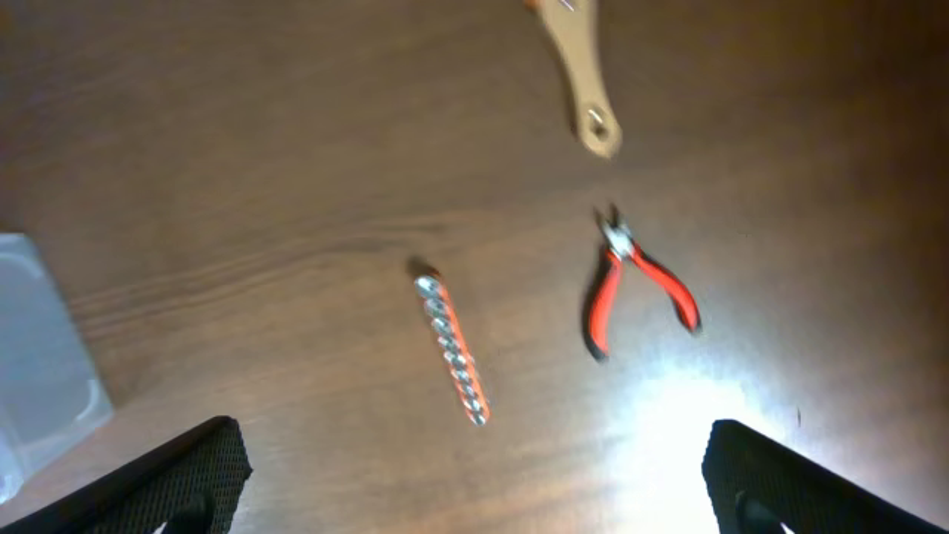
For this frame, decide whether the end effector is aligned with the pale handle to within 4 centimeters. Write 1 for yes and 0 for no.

0

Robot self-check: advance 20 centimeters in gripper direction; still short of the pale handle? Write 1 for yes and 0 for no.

1

